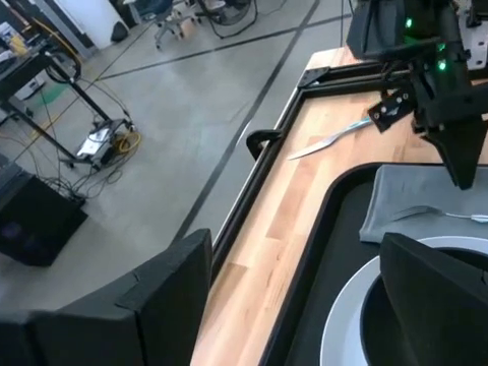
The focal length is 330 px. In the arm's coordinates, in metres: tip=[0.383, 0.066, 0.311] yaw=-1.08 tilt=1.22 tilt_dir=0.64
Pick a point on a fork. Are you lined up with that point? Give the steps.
Fork: at (483, 219)
Where the gripper would land if lowered vertically: below the picture
Gap right in the picture ≈ 0.147 m
Gap up in the picture ≈ 0.189 m
Picture right, in the arm's axes = (cos(yaw), sin(yaw)) = (cos(-1.08), sin(-1.08)) = (0.471, -0.882)
Picture up, in the arm's axes = (-sin(yaw), cos(yaw)) = (0.882, 0.471)
Move = gap right × picture right + gap up × picture up = 0.147 × (0.471, -0.882) + 0.189 × (0.882, 0.471) = (0.236, -0.041) m
Goal = tip + move = (0.383, 0.066) + (0.236, -0.041) = (0.619, 0.025) m
Distance to move = √(0.236² + (-0.041)²) = 0.240 m
Lined up (within 0.02 m)? 0.240 ≥ 0.02, so no
